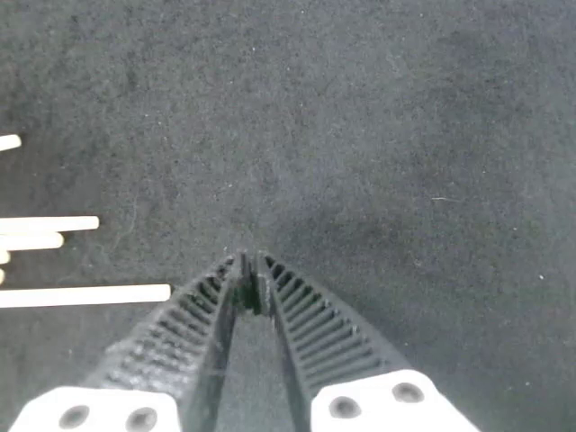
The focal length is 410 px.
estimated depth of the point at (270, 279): 11.7 centimeters
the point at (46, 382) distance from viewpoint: 14.6 centimeters
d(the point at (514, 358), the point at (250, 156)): 12.3 centimeters
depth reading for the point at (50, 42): 16.1 centimeters
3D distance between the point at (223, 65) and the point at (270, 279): 9.1 centimeters
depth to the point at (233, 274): 11.6 centimeters
